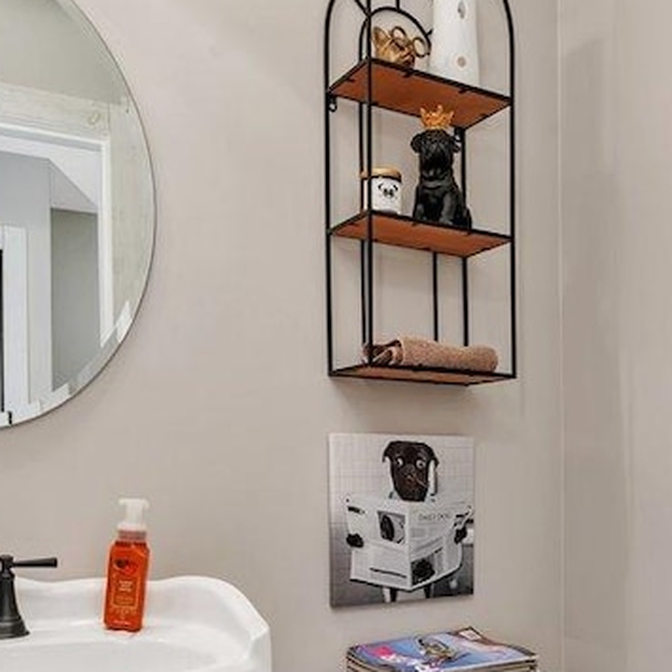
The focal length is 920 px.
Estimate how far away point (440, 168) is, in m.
1.664
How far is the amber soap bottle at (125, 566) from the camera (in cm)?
135.6
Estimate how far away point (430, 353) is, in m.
1.577
